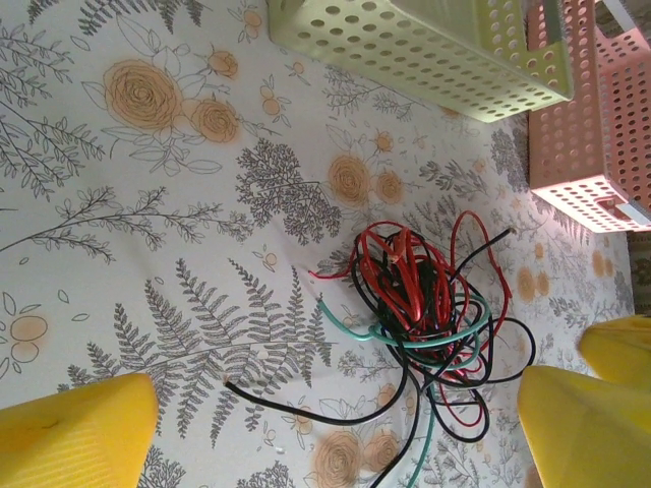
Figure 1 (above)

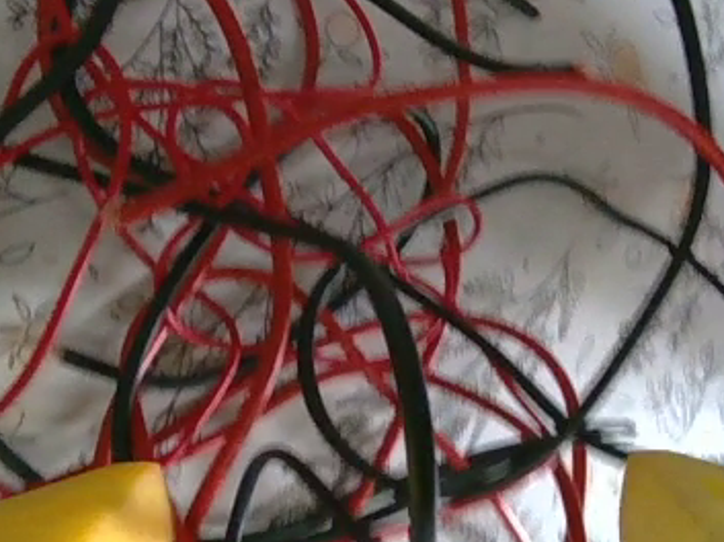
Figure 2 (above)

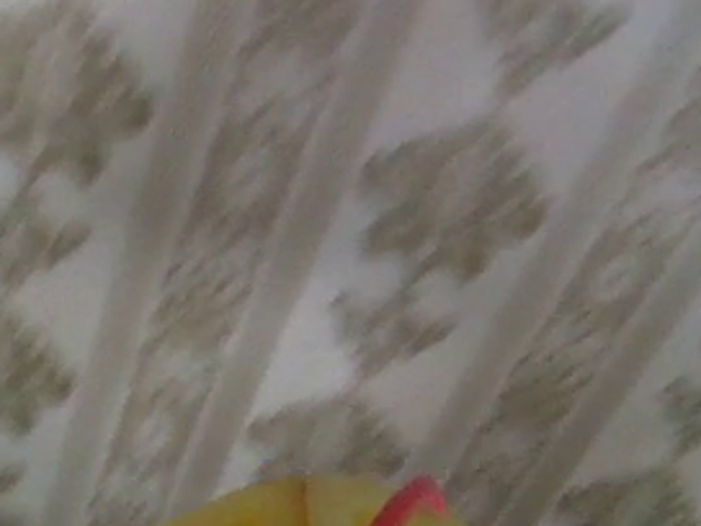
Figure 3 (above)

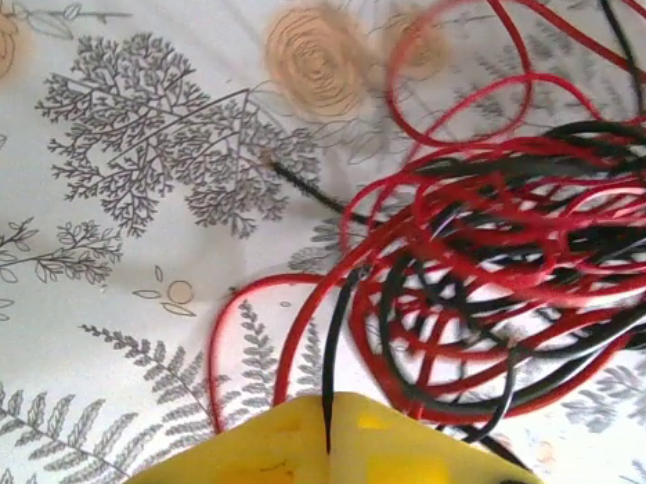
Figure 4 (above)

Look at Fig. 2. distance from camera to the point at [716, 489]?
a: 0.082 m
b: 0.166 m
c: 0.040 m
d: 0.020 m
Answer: a
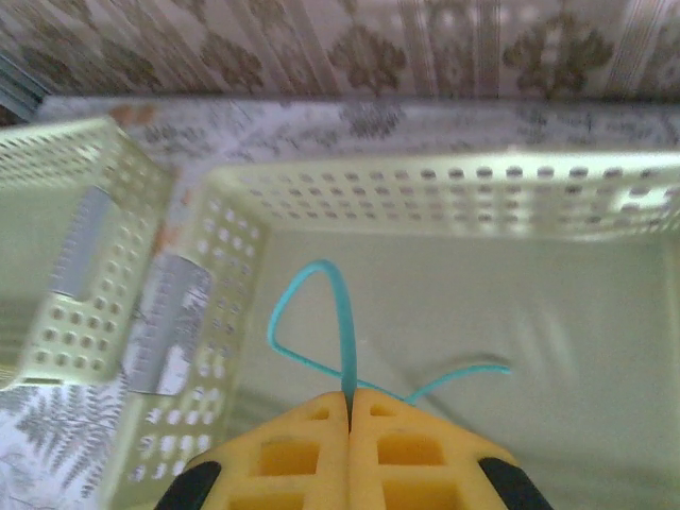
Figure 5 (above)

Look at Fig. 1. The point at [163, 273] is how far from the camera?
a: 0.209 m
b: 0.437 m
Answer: a
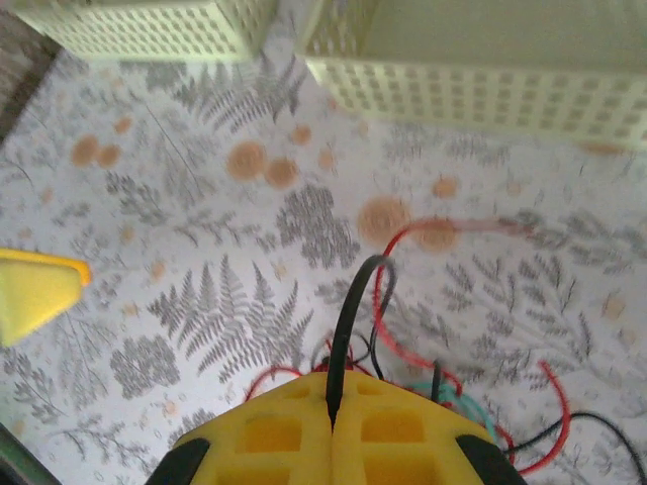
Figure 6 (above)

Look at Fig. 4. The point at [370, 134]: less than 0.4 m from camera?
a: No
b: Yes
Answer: b
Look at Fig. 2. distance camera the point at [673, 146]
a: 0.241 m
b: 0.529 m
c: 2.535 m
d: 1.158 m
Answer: a
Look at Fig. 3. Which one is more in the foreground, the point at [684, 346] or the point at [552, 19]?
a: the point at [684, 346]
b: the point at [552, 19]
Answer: b
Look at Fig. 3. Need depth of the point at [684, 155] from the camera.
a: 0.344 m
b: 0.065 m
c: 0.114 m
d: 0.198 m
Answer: a
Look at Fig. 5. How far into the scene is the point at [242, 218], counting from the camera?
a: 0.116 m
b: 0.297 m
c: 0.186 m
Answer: b
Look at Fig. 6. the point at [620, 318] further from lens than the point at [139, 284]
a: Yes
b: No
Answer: b
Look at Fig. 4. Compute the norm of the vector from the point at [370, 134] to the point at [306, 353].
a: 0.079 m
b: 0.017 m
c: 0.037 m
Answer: a
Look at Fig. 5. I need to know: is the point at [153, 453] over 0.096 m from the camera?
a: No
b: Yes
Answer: b
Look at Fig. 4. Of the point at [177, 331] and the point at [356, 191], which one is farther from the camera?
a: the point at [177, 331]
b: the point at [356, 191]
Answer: b
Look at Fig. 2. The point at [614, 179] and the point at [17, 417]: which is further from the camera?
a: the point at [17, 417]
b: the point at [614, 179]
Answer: b
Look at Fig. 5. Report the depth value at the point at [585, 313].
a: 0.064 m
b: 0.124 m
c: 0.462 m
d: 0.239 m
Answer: d
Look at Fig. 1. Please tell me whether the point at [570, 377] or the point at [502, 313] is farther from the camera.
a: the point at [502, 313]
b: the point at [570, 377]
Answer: a
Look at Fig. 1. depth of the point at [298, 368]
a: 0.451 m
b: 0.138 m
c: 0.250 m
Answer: c
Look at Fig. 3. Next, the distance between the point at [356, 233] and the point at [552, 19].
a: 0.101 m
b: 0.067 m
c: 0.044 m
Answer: a
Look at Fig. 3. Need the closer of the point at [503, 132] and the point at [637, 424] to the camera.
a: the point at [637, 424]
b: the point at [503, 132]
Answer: b
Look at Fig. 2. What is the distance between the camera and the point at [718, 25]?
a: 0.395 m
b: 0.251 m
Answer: b
